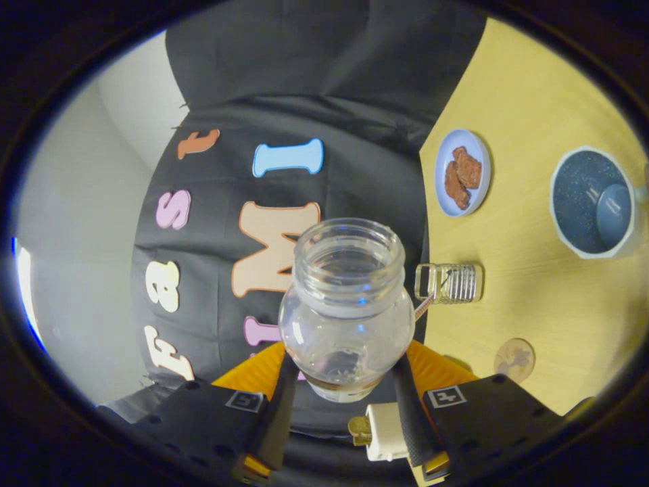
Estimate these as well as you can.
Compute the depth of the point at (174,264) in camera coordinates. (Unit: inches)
31 inches
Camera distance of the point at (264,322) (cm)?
67 centimetres
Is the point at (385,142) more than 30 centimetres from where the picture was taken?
yes
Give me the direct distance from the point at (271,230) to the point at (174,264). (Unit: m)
0.48 metres
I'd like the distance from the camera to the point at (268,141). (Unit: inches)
35 inches
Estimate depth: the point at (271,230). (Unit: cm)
75 centimetres
